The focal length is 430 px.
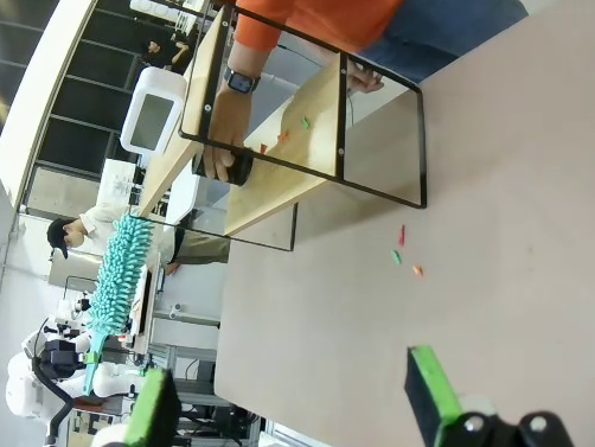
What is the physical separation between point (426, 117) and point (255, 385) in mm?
694

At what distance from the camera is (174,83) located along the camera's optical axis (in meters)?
0.556

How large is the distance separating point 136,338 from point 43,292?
149.97 inches

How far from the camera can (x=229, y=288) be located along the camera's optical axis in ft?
4.024

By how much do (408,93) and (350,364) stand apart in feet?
1.517

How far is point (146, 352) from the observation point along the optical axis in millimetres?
2203

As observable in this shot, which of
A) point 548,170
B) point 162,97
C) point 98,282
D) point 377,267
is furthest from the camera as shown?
point 98,282

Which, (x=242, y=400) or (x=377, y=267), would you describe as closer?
(x=377, y=267)

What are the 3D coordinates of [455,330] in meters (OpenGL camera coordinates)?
(0.200, -0.132, -0.498)

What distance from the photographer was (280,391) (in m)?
0.836

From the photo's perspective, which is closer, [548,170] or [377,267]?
[548,170]

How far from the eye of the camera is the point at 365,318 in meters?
0.662

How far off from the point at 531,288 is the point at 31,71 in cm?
621.5

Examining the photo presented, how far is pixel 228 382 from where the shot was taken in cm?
107.8

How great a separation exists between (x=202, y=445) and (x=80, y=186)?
4.394 meters

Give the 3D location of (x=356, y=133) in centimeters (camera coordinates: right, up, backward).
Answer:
(11.4, 17.3, -80.3)

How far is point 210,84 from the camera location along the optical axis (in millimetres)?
465

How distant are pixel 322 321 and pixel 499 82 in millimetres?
503

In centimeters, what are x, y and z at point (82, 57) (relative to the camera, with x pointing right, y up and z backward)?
(-303.3, 239.3, -520.6)

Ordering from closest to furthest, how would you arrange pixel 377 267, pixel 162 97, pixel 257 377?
pixel 162 97
pixel 377 267
pixel 257 377

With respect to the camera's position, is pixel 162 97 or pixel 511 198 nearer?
pixel 511 198

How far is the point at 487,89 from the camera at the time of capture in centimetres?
53.0

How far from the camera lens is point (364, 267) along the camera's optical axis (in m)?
0.695
